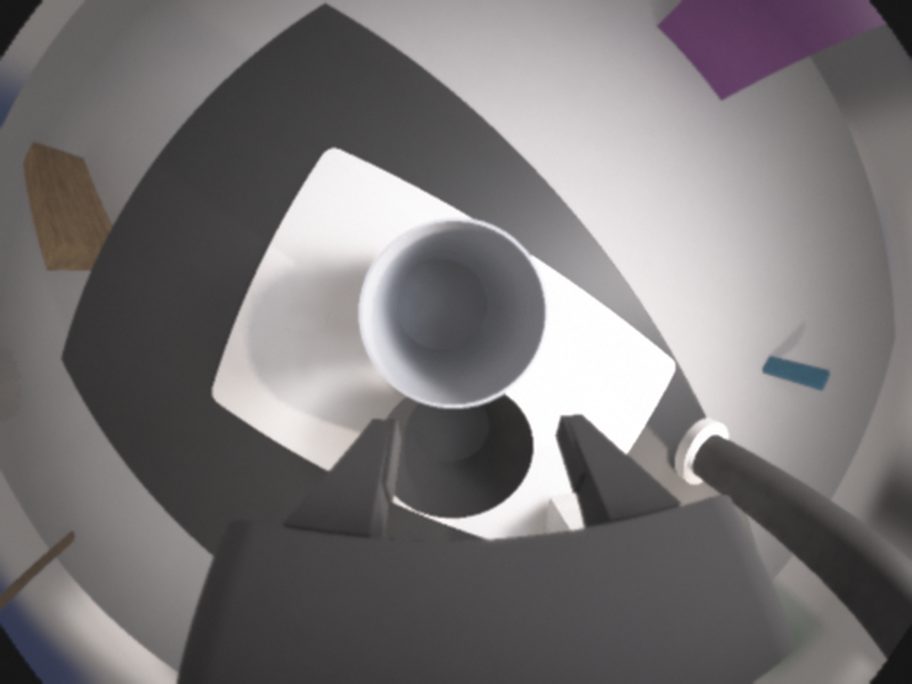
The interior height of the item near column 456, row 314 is 0.132 metres.
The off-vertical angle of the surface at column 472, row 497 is 22 deg.
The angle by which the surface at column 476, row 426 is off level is 0 deg.
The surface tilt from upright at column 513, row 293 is 2 deg.
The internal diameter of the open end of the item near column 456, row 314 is 0.091 metres.
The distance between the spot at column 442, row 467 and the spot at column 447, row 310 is 0.148 metres.
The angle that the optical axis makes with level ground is 80 deg.
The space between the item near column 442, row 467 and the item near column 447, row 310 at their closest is 0.007 metres.
